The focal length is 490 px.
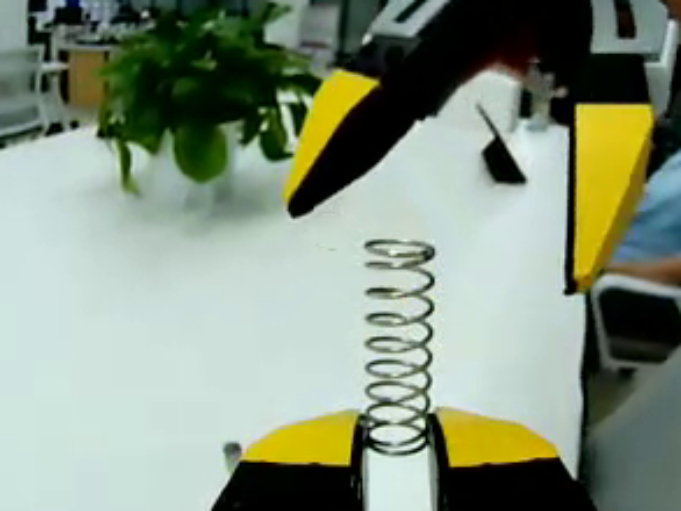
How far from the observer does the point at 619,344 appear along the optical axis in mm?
959

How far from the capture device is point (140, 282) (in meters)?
0.522

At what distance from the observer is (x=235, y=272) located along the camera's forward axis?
22.04 inches

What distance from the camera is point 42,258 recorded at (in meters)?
0.543

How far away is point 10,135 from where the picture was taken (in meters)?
2.382

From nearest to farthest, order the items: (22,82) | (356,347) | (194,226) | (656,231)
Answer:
(356,347), (194,226), (656,231), (22,82)

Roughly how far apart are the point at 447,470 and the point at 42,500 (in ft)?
1.026

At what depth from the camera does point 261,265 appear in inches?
22.77

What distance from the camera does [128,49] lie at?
65.3 cm

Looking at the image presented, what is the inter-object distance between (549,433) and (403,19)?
0.330 meters

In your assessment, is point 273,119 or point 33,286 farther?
point 273,119

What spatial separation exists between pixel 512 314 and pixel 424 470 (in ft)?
0.783

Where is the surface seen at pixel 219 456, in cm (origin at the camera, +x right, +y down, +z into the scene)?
(-8.8, 14.6, 32.7)

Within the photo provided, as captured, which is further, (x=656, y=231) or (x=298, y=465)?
(x=656, y=231)

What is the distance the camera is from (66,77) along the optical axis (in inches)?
149.19

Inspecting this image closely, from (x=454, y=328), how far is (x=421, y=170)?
20.98 inches

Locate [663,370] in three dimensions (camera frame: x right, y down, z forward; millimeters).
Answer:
(227, 92, 293)

